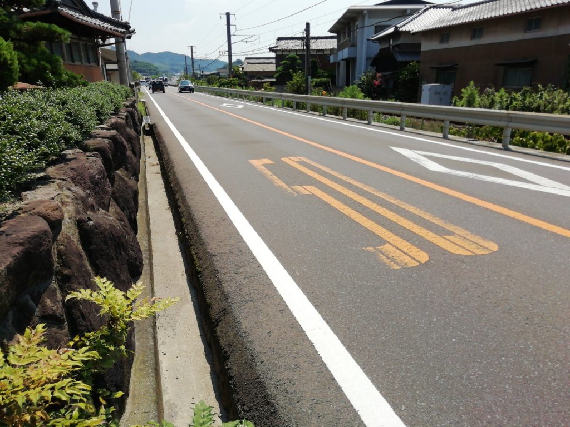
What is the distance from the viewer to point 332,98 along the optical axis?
17562 millimetres

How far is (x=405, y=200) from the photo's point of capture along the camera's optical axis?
5543 mm

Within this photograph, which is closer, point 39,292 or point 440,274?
point 39,292

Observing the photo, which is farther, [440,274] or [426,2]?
[426,2]

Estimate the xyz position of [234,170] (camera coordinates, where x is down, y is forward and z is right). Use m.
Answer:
(-0.79, 7.72, -0.93)

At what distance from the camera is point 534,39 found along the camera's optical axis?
22531mm

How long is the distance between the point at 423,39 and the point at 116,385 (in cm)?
3378

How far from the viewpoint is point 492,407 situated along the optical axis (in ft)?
7.12

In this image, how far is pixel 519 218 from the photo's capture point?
480cm

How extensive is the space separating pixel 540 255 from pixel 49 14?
13232 millimetres

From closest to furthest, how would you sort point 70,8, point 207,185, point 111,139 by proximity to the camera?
point 111,139
point 207,185
point 70,8

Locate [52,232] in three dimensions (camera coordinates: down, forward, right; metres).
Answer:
(0.11, 2.50, -1.38)

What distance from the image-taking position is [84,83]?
958 cm

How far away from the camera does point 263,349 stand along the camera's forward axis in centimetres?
271

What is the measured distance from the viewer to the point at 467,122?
10625 mm

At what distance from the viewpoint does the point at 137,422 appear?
243cm

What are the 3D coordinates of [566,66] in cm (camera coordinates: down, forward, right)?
(-707, 2027, 1357)

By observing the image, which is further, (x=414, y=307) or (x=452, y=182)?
(x=452, y=182)

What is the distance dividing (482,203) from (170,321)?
13.2 feet

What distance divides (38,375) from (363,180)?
18.4ft

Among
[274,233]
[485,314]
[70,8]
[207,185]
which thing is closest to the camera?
[485,314]

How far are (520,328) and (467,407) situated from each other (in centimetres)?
92

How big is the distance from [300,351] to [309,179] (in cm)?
443
